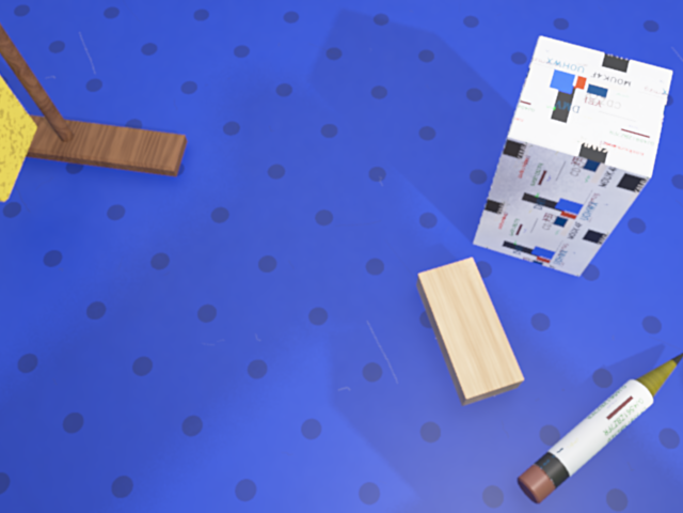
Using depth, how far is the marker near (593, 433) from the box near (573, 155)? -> 16.1 centimeters
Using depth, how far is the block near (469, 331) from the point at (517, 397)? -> 5.0 centimeters
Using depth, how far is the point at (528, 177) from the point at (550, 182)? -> 1.2 centimeters
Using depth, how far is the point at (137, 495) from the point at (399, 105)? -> 31.5 centimeters
